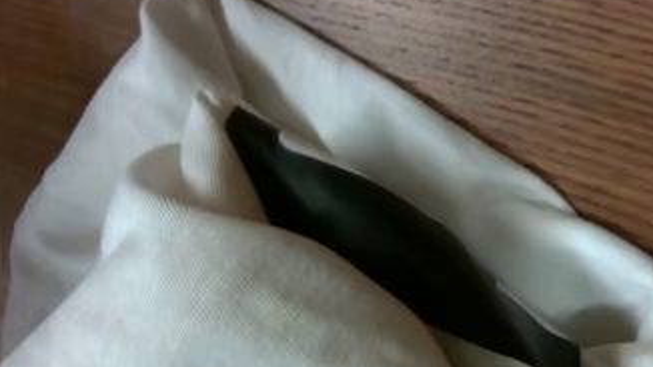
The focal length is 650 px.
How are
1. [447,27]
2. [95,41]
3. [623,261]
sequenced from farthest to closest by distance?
[95,41] → [447,27] → [623,261]

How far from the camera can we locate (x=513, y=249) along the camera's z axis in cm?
14.1

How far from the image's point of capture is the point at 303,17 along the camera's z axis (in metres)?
0.170

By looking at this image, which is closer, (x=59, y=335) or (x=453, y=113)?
(x=59, y=335)

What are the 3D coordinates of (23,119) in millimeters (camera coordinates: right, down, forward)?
(-100, -21, 240)

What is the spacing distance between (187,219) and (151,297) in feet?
0.043

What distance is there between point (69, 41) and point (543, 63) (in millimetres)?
151

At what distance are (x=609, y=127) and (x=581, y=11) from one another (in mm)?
25

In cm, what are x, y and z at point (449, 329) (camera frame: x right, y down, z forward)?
(2.1, 2.5, 10.6)

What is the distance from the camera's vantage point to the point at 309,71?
0.165 m

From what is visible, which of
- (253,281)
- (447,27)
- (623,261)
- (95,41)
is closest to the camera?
(253,281)

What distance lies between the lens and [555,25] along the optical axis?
13.4cm

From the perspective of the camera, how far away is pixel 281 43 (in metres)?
0.168

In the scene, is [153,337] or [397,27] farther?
[397,27]

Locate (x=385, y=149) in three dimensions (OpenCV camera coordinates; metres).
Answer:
(0.015, -0.008, 0.156)

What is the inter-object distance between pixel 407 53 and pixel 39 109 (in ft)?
0.450

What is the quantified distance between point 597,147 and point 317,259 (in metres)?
0.069

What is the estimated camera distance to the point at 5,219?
0.840ft

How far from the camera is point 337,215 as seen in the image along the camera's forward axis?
116mm

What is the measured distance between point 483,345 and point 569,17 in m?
0.072

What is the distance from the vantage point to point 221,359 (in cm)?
9.6

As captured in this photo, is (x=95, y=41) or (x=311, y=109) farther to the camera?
(x=95, y=41)

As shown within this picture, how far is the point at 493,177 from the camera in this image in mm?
142
